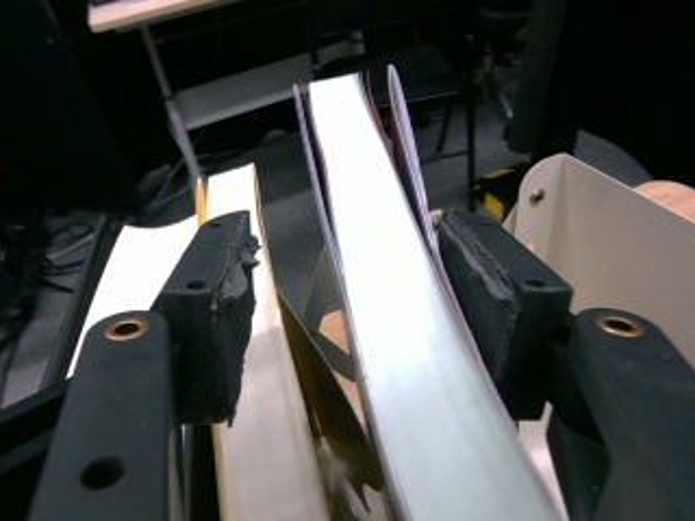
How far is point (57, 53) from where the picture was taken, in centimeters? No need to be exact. Roughly 123 cm.
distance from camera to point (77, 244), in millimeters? That's 1660 mm.
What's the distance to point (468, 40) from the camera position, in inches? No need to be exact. About 52 in.
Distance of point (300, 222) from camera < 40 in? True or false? false
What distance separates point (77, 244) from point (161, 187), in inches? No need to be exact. Straight line: 16 in.
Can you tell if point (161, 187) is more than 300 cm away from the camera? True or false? false
